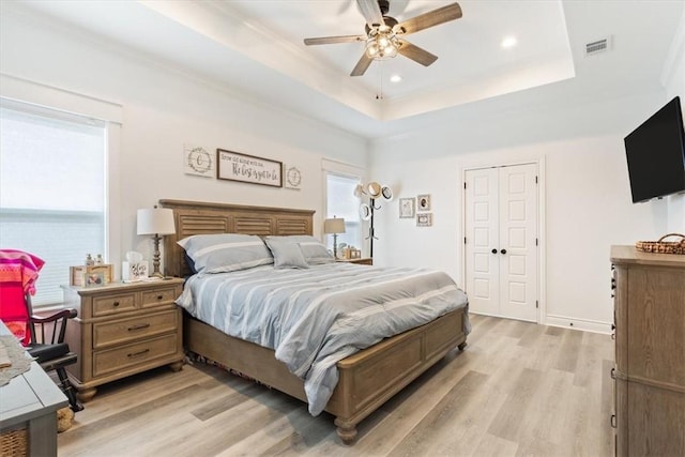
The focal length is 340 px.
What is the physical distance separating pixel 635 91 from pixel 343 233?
3927 mm

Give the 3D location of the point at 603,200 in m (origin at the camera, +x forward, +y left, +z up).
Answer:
(4.00, -3.06, 0.33)

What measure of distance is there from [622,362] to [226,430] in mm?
2121

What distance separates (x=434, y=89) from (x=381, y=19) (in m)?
2.25

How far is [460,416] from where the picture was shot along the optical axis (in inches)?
87.7

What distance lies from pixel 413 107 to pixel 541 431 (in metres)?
4.00

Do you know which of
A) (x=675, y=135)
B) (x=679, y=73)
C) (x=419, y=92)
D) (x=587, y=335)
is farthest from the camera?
(x=419, y=92)

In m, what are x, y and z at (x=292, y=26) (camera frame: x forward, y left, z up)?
(3.22, 0.47, 1.91)

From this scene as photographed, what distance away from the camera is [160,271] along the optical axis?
10.6 feet

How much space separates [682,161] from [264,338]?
125 inches

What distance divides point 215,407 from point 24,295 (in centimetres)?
145

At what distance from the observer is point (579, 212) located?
415 centimetres

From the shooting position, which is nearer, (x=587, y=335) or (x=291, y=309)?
(x=291, y=309)

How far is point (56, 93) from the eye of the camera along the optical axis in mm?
2686

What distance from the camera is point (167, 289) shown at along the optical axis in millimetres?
2871

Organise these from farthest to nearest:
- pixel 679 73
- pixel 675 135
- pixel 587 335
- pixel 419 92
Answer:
pixel 419 92 → pixel 587 335 → pixel 679 73 → pixel 675 135

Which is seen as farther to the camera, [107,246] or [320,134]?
[320,134]

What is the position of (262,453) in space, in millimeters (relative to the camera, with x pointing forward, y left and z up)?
(1855, 434, -1223)

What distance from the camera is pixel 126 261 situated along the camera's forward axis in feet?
9.64

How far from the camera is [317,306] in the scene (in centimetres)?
208

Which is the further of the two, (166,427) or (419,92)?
(419,92)

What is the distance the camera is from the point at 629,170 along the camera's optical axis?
11.3 feet

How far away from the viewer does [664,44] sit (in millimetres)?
2863
